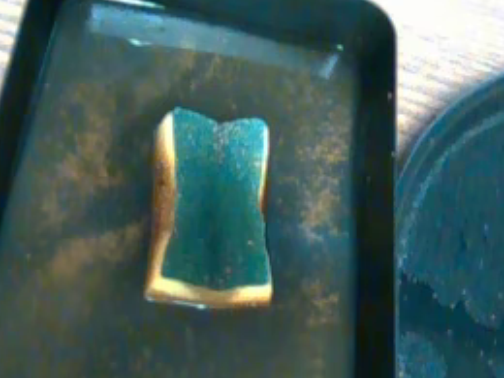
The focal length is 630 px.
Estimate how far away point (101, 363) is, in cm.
27.7
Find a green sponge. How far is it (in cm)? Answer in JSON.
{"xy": [210, 157], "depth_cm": 29.3}
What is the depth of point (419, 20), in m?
0.394
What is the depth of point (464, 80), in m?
0.383
